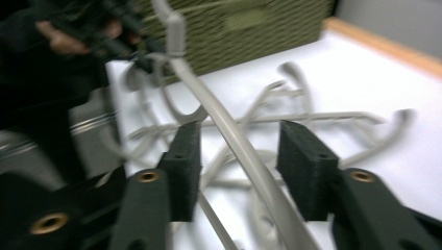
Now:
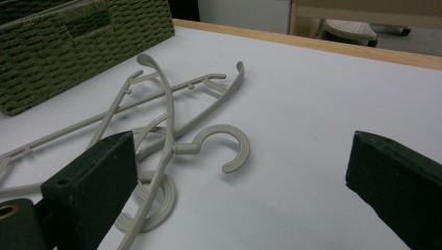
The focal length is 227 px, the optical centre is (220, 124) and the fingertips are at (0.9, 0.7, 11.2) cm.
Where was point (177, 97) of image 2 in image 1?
[316, 127]
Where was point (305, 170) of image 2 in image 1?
out of view
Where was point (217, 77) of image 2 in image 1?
[371, 119]
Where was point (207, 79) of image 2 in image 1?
[357, 117]
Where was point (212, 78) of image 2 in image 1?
[363, 118]
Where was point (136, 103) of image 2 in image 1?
[271, 120]
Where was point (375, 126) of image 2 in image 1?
out of view
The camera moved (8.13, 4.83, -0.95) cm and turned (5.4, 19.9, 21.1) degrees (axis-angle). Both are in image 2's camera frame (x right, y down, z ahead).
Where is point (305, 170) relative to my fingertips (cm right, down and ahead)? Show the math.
Same point in image 1: out of view, so can't triangulate
Depth ≈ 22.9 cm
Right of the camera = (x - centre x) · depth / focal length = (305 - 220) · 22.9 / 227 = 8.6 cm
Down from the camera = (y - centre y) · depth / focal length = (170 - 124) · 22.9 / 227 = 4.6 cm
From the fingertips = (right, down, depth) - fingertips = (8.6, 4.6, 22.9) - (0.9, 0.7, 11.2) = (7.7, 3.9, 11.7) cm
Would closing now pinch that exact spot? no
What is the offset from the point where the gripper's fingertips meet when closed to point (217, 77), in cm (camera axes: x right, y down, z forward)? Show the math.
Same point in image 1: (371, 119)
Lens distortion: small
Without the rotation = (371, 119) rotated by (-5.4, -19.9, -21.1) degrees = (270, 106)
Parallax in x = 270 - 217 = 53 px
Pixels from centre = 270 - 220 = 50 px
Depth = (focal length · move right - pixels from centre · move ahead) / parallax = (227 · 8.13 - 50 · (-0.95)) / 53 = (1845.51 - (-47.5)) / 53 = 1893.01 / 53 = 35.7 cm
Right of the camera = (x - centre x) · depth / focal length = (217 - 220) · 35.7 / 227 = -0.5 cm
Down from the camera = (y - centre y) · depth / focal length = (77 - 124) · 35.7 / 227 = -7.4 cm
From the fingertips = (right, down, depth) - fingertips = (-0.5, -7.4, 35.7) - (0.9, 0.7, 11.2) = (-1.4, -8.1, 24.5) cm
Would closing now pinch that exact spot? no
